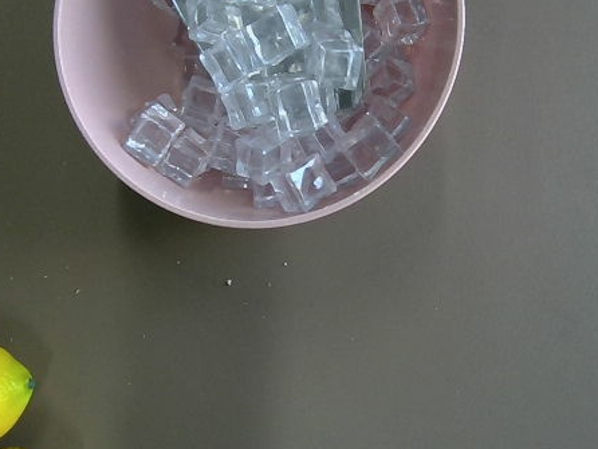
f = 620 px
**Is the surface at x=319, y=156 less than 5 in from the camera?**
No.

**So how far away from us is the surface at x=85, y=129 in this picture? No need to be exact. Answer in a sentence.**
Relative to the camera, the surface at x=85, y=129 sits at a depth of 12 in.

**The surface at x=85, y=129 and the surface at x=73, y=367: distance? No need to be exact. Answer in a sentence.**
The 3D distance between the surface at x=85, y=129 and the surface at x=73, y=367 comes to 7 in.

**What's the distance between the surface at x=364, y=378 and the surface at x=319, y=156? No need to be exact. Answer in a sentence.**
The estimated distance from the surface at x=319, y=156 to the surface at x=364, y=378 is 6 in.

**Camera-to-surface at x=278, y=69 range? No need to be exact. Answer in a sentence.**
As far as I can tell, the surface at x=278, y=69 is 12 in from the camera.

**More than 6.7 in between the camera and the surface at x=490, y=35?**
Yes.

